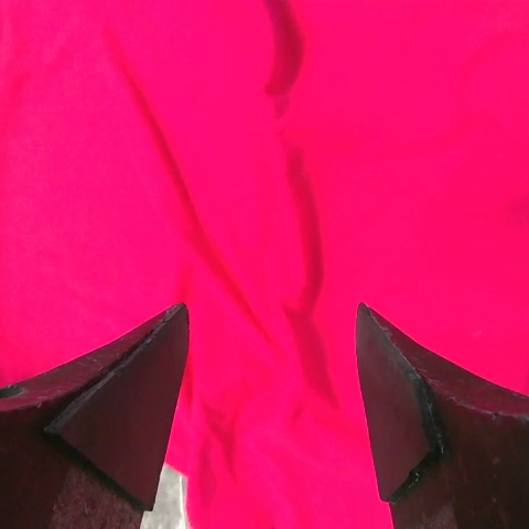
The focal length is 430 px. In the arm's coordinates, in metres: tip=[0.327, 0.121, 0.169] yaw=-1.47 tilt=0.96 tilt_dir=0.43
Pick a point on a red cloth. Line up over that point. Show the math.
Red cloth: pixel (270, 164)
Going straight down, the gripper lands at: (376, 291)
Gap right in the picture ~ -0.075 m
Gap up in the picture ~ 0.090 m
Picture right, in the arm's axes = (cos(yaw), sin(yaw)) = (cos(-1.47), sin(-1.47)) = (0.101, -0.995)
Picture up, in the arm's axes = (-sin(yaw), cos(yaw)) = (0.995, 0.101)
Move = gap right * picture right + gap up * picture up = -0.075 * (0.101, -0.995) + 0.090 * (0.995, 0.101) = (0.082, 0.084) m
New position = tip + move = (0.327, 0.121) + (0.082, 0.084) = (0.409, 0.205) m
Length of the move = sqrt(0.082**2 + 0.084**2) = 0.117 m
Already lined up (within 0.02 m)? 0.117 >= 0.02, so no
